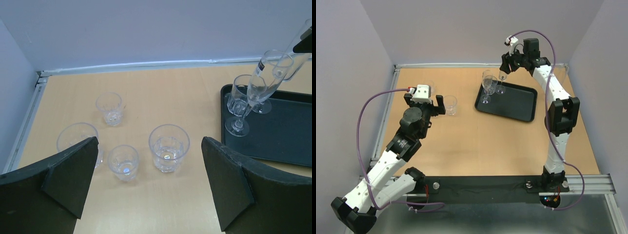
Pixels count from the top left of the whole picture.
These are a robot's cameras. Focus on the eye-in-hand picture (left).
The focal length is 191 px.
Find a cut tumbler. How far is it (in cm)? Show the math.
Location: (109, 109)
Edges: (103, 93), (120, 121)
Size in pixels = √((120 - 103)² + (121 - 93)²) = 33 px
Physical size ≈ 8.5 cm
Depth = focal length · physical size / size in pixels = 191 · 8.5 / 33 = 49.2 cm
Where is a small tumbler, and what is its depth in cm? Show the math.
Location: (123, 162)
Edges: (120, 179), (125, 144)
Size in pixels = √((125 - 120)² + (179 - 144)²) = 35 px
Physical size ≈ 7.8 cm
Depth = focal length · physical size / size in pixels = 191 · 7.8 / 35 = 42.6 cm
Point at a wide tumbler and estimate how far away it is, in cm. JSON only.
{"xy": [169, 147], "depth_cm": 47.3}
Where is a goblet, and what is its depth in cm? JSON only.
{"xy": [237, 126], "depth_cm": 50.5}
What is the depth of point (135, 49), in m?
0.635
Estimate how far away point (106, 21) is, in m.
0.553
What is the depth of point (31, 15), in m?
0.521
